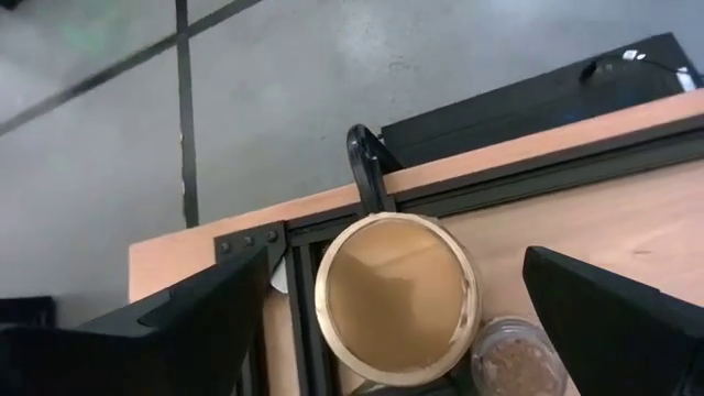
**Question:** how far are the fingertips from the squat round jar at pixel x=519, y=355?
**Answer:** Roughly 9 centimetres

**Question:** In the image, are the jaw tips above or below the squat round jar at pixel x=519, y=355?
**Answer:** Above

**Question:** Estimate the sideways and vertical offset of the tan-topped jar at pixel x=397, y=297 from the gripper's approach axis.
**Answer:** Right by 1 centimetre; down by 2 centimetres

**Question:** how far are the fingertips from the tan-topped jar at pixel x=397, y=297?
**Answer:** Roughly 3 centimetres

